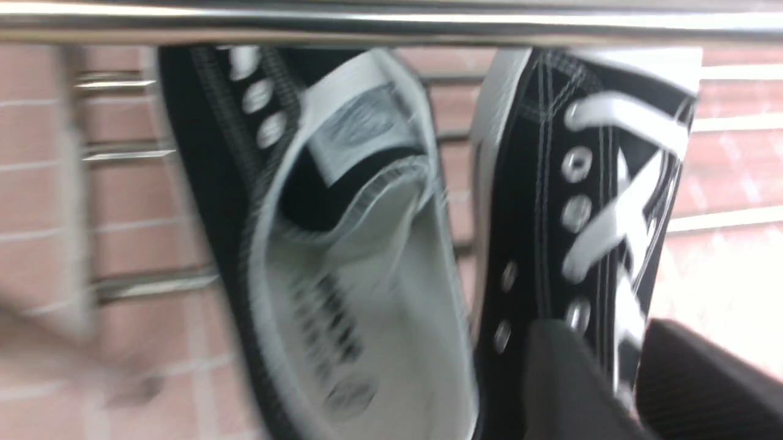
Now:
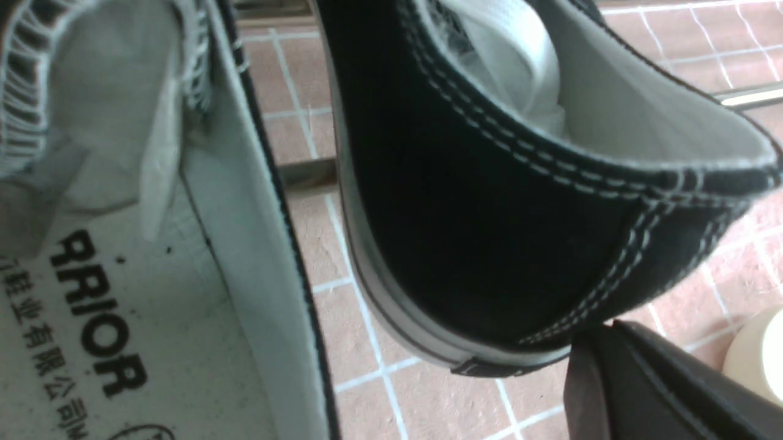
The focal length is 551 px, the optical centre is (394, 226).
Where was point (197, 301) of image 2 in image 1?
[390, 320]
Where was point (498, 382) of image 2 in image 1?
hidden
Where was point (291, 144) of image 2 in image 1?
hidden
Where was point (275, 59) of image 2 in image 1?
hidden
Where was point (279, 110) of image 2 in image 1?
hidden
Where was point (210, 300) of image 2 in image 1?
[397, 320]
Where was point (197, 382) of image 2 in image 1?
[389, 366]
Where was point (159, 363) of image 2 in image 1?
[369, 353]
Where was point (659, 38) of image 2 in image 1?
[736, 145]
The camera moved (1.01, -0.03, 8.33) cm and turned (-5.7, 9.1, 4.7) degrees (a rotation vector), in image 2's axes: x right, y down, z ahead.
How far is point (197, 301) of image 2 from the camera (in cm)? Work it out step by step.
In image 1: (390, 320)
Lens distortion: small
With the camera's turn undone = (390, 320) rotated by (5.7, -9.1, -4.7) degrees = (308, 269)
Parallax in x = 308 - 197 = 111 px
Pixels from centre = 308 - 394 = -86 px
Depth = (focal length * move right - pixels from centre * move ahead) / parallax = (551 * 1.01 - (-86) * 8.33) / 111 = (556.51 - (-716.38)) / 111 = 1272.89 / 111 = 11.5 cm
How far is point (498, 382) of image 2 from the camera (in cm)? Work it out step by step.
In image 1: hidden, so can't triangulate
Depth ~ 23.8 cm
